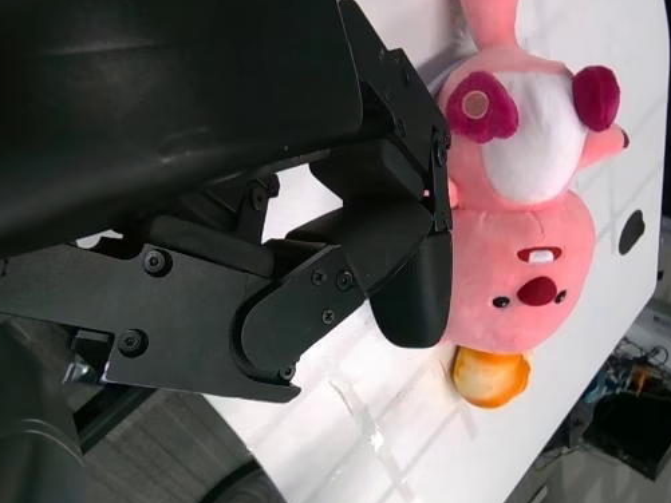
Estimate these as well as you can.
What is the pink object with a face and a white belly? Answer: A plush toy animal.
I need to know: is pixel (x=640, y=368) over 70 inches from the camera? Answer in JSON. Answer: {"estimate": true}
which is deeper the doll at (x=525, y=179) or pixel (x=244, y=70)
Answer in JSON. Answer: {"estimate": "doll at (x=525, y=179)"}
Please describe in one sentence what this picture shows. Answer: A black robotic gripper is positioned beside a pink plush toy with a white belly, which lies on a white table next to a small golden-brown object resembling a piece of bread.
How far is pixel (x=150, y=82) from me, looking through this camera? (Unit: inches) Answer in JSON. Answer: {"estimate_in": 2.5}
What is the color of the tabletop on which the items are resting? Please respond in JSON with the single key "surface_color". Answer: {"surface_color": "white"}
